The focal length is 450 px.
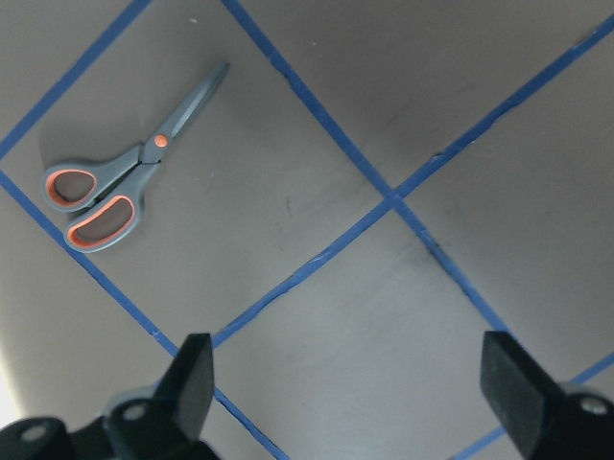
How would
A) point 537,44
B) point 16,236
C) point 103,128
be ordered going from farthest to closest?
point 16,236, point 103,128, point 537,44

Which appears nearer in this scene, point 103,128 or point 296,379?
point 103,128

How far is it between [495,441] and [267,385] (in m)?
0.222

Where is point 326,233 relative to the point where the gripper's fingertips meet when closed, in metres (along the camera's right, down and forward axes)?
(-0.001, -0.035, 0.219)

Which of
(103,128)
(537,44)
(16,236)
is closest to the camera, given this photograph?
(537,44)

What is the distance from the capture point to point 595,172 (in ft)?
1.175

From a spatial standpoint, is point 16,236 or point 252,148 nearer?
point 252,148

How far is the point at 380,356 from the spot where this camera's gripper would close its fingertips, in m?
0.261

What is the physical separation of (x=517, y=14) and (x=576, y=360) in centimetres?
29.7

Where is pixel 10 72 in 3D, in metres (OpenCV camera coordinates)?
(-0.242, -0.124, 0.354)

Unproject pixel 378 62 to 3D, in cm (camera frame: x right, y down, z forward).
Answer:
(4.9, -12.7, 34.3)

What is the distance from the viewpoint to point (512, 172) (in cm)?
36.0

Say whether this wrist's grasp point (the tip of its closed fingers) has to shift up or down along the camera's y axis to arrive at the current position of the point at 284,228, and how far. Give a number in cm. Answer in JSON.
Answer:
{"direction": "up", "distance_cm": 3.9}

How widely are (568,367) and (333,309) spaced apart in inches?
8.58

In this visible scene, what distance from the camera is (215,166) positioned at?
367 mm

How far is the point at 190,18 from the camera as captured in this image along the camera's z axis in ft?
1.115

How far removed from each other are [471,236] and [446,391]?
14.8cm

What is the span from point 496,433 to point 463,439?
0.031 meters

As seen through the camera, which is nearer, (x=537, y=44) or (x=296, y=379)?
(x=537, y=44)

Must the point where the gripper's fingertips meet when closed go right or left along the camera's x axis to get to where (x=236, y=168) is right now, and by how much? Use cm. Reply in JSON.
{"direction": "left", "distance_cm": 7.5}

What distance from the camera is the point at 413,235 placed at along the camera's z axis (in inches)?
14.79

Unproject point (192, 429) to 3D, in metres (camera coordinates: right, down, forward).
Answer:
(-0.023, 0.037, 0.083)

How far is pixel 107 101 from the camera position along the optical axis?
0.357 m

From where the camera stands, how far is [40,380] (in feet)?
1.383

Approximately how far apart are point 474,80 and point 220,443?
0.396m

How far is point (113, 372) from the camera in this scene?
0.417 metres

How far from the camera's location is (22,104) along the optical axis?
0.359 meters
